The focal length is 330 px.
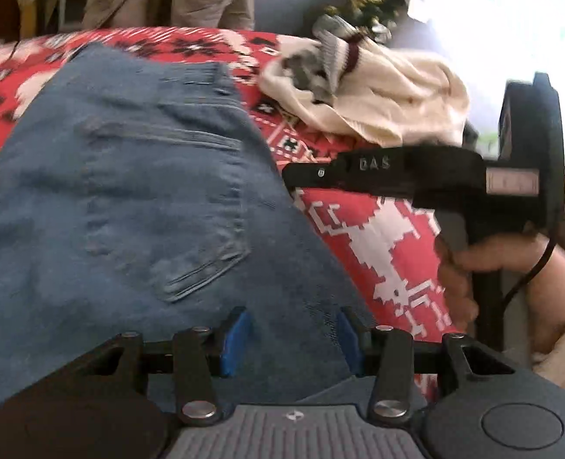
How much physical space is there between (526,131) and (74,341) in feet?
0.805

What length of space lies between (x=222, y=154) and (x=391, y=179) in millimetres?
145

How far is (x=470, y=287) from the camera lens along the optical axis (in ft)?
0.525

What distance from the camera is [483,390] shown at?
0.188ft

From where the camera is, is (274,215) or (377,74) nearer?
(274,215)

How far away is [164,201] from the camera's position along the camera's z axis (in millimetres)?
202

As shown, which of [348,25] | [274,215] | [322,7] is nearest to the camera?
[274,215]

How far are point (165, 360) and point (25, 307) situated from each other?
11.0 cm

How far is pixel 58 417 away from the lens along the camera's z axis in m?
0.047

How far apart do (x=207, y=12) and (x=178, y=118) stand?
810 mm

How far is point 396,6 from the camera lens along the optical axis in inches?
44.52

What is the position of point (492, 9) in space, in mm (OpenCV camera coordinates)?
(744, -809, 776)

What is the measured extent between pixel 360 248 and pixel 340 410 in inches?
7.85

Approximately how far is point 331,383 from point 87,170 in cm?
20.4

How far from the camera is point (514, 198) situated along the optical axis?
12.2cm

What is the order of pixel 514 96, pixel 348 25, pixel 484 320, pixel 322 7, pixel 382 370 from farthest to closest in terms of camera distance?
pixel 322 7, pixel 348 25, pixel 484 320, pixel 514 96, pixel 382 370

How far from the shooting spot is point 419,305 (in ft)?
0.782

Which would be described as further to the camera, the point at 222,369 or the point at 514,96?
the point at 514,96

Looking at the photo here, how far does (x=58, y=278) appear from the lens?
0.484 feet

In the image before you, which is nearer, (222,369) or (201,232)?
(222,369)

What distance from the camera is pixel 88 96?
19.9 centimetres

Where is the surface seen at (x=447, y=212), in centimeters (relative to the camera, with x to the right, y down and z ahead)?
(8.5, -0.9, 15.3)

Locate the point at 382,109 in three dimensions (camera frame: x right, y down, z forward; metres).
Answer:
(0.108, -0.132, 0.326)
